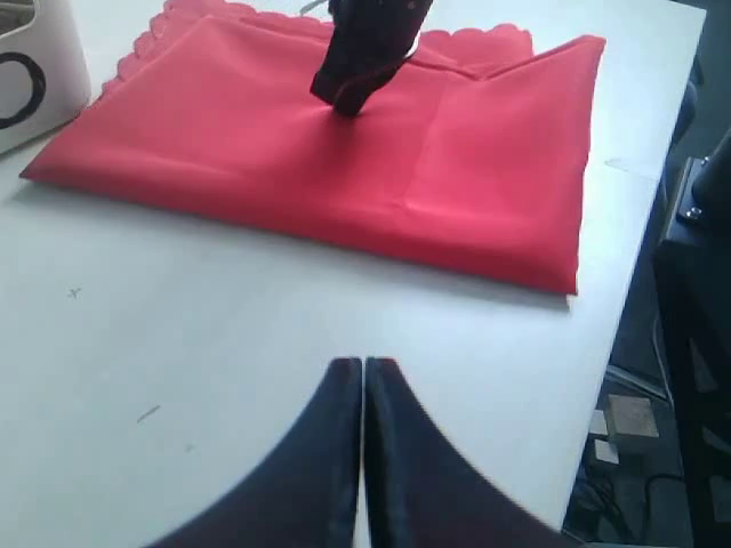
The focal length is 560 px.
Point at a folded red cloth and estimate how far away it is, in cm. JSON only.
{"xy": [284, 159], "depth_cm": 44.2}
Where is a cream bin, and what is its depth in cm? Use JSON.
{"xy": [34, 69], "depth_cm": 43.5}
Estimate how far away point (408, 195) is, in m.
0.422
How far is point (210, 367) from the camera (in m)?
0.331
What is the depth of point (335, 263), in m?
0.391
